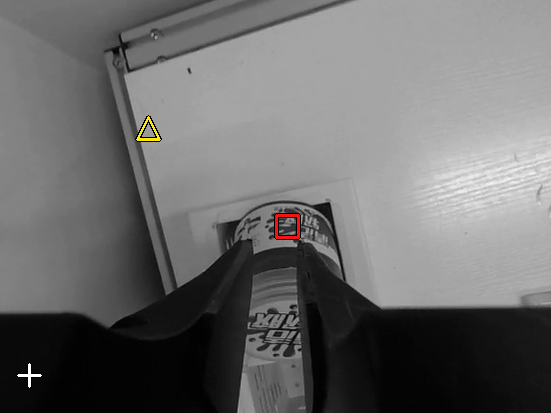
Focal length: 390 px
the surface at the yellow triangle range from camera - 39.2 cm.
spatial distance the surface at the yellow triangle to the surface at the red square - 23.1 cm.
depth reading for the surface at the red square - 22.6 cm.
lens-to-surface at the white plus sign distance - 3.2 cm.
